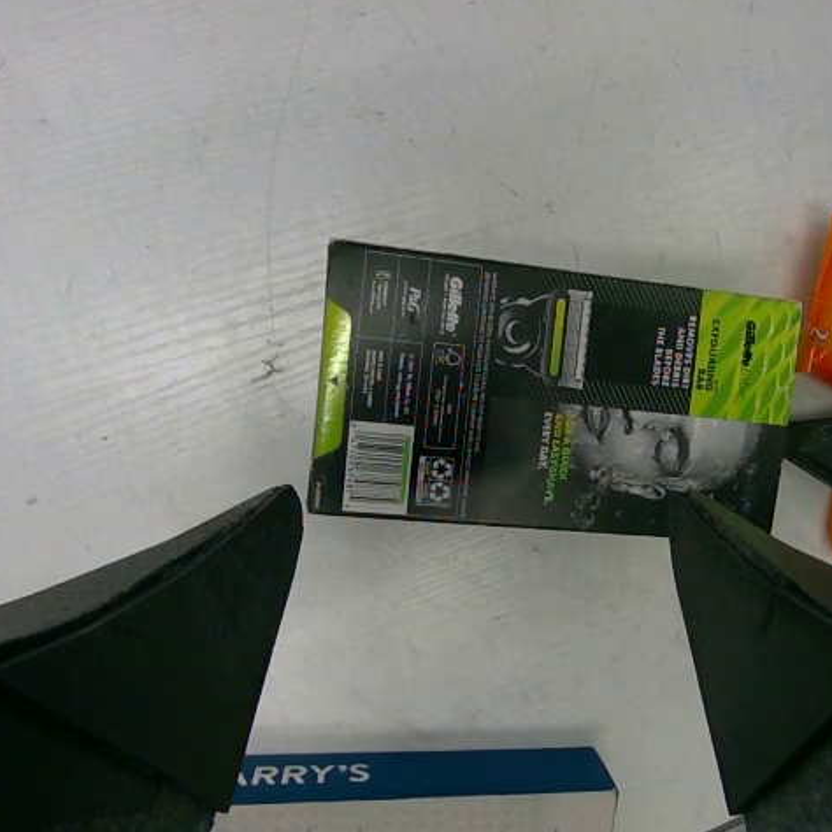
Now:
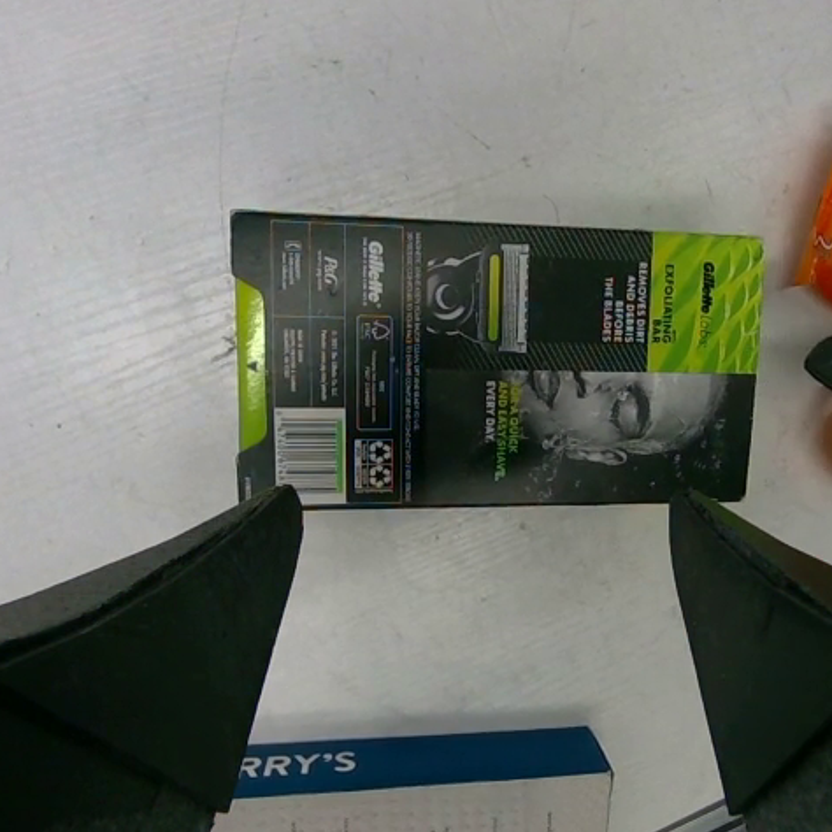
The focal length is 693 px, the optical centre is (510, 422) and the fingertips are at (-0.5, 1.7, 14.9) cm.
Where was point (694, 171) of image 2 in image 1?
[704, 221]
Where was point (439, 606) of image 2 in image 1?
[454, 624]
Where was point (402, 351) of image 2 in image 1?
[471, 379]
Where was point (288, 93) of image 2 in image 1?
[335, 140]
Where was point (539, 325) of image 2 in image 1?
[596, 365]
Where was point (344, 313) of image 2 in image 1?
[423, 339]
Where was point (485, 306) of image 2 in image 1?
[549, 343]
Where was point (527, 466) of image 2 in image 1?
[574, 493]
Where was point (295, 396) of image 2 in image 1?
[370, 411]
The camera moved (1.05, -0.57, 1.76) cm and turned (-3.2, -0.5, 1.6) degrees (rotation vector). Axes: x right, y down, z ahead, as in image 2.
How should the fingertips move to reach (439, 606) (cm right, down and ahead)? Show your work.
Match in image 1: (454, 624)
Lens distortion: small
Without the rotation = (454, 624) rotated by (3.2, 0.5, -1.6) degrees = (466, 584)
Shift in x = 466 − 439 = 27 px
Pixels from centre = 466 − 510 = -44 px
Depth = (focal length × move right − pixels from centre × move ahead) ÷ shift = (693 × 1.05 − (-44) × 1.76) ÷ 27 = (727.65 − (-77.44)) ÷ 27 = 805.09 ÷ 27 = 29.8 cm
Right of the camera = (x − centre x) × depth ÷ focal length = (439 − 510) × 29.8 ÷ 693 = -3.1 cm
Down from the camera = (y − centre y) × depth ÷ focal length = (606 − 422) × 29.8 ÷ 693 = 7.9 cm
From the fingertips = (right, down, depth) − fingertips = (-3.1, 7.9, 29.8) − (-0.5, 1.7, 14.9) = (-2.6, 6.2, 14.9) cm
Between the fingers? no
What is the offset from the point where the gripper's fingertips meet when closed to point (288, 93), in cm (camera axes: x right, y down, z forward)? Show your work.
Match in image 1: (335, 140)
Lens distortion: small
Without the rotation = (335, 140) rotated by (3.2, 0.5, -1.6) degrees = (329, 100)
Shift in x = 329 − 288 = 41 px
Pixels from centre = 329 − 510 = -181 px
Depth = (focal length × move right − pixels from centre × move ahead) ÷ shift = (693 × 1.05 − (-181) × 1.76) ÷ 41 = (727.65 − (-318.56)) ÷ 41 = 1046.21 ÷ 41 = 25.5 cm
Right of the camera ≈ -8.3 cm
Down from the camera ≈ -12.3 cm
From the fingertips = (right, down, depth) − fingertips = (-8.3, -12.3, 25.5) − (-0.5, 1.7, 14.9) = (-7.8, -14.0, 10.6) cm
Between the fingers? no
